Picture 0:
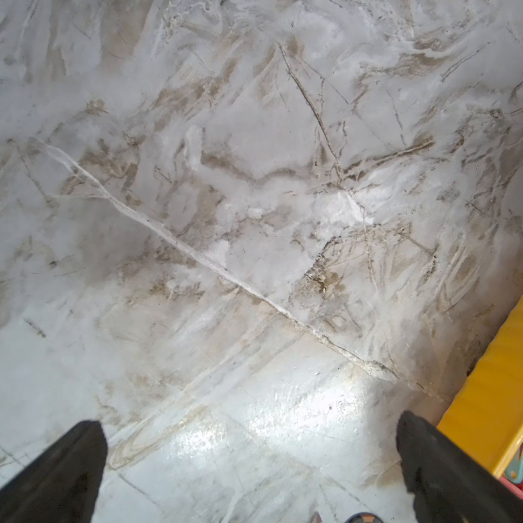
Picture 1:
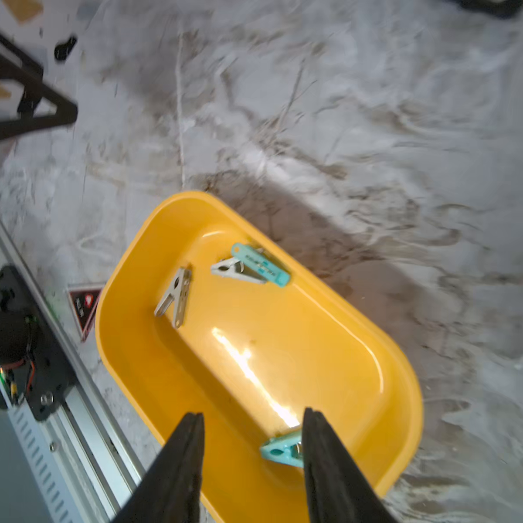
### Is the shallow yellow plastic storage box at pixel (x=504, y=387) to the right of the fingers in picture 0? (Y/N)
Y

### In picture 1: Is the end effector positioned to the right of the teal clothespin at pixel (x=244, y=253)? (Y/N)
Y

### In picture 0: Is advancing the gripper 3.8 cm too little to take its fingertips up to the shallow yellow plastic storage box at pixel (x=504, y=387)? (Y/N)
Y

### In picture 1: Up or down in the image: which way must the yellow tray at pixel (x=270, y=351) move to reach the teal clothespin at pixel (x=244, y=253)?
up

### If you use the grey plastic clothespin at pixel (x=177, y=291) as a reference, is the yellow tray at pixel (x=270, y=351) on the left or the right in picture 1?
right

